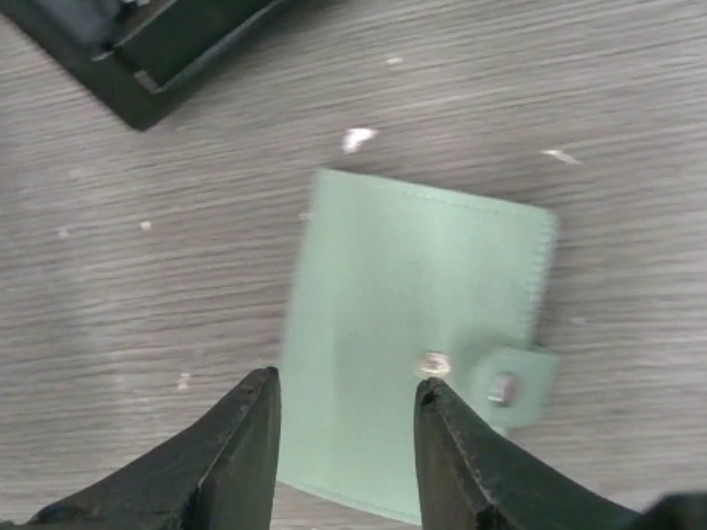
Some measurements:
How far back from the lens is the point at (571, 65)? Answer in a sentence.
Along the camera's viewing axis, the point at (571, 65) is 20.9 cm out.

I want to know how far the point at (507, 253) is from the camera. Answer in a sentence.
The z-distance from the camera to the point at (507, 253) is 20.4 cm.

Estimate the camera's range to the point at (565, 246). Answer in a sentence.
The distance from the camera to the point at (565, 246) is 21.1 cm.

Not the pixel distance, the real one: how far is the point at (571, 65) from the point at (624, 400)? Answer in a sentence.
The estimated distance from the point at (624, 400) to the point at (571, 65) is 10.5 cm.

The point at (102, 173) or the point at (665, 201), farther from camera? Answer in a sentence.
When the point at (102, 173) and the point at (665, 201) are compared by camera distance, the farther is the point at (102, 173).

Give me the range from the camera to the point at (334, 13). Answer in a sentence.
The z-distance from the camera to the point at (334, 13) is 22.6 cm.

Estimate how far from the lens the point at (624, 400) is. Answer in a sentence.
Looking through the camera, the point at (624, 400) is about 20.8 cm away.

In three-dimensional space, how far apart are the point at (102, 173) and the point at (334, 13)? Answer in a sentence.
The point at (334, 13) lies at a distance from the point at (102, 173) of about 10.0 cm.

